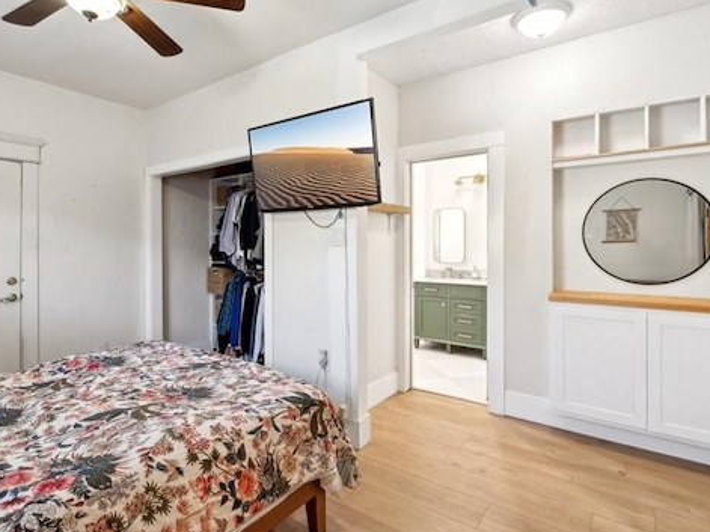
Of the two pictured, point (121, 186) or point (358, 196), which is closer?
point (358, 196)

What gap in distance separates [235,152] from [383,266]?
1452 mm

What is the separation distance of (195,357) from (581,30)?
3.06 metres

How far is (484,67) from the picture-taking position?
2.97 metres

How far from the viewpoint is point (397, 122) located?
3305 millimetres

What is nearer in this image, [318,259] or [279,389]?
[279,389]

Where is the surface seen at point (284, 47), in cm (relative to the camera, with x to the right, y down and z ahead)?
(-49, -147, 257)

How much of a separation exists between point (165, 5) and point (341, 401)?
8.23ft

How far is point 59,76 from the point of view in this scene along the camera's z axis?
2779 millimetres

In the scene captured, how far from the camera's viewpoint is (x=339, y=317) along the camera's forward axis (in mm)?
2515

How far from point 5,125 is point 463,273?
15.1 feet

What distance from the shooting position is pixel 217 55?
2.61 metres

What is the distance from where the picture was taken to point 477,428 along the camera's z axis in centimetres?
281

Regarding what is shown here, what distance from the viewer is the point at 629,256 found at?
107 inches

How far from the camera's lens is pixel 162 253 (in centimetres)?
375

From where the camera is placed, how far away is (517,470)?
2.30 meters

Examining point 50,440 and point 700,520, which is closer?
point 50,440

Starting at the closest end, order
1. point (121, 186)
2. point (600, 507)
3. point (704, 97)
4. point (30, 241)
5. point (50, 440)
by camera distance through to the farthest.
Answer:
point (50, 440) → point (600, 507) → point (704, 97) → point (30, 241) → point (121, 186)

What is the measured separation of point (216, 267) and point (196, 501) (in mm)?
3246

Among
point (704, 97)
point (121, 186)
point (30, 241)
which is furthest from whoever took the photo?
point (121, 186)

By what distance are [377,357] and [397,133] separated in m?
1.83

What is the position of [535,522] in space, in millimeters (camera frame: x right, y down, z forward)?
(774, 1116, 1891)

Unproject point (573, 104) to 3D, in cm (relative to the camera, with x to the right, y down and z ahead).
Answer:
(142, -107, 273)
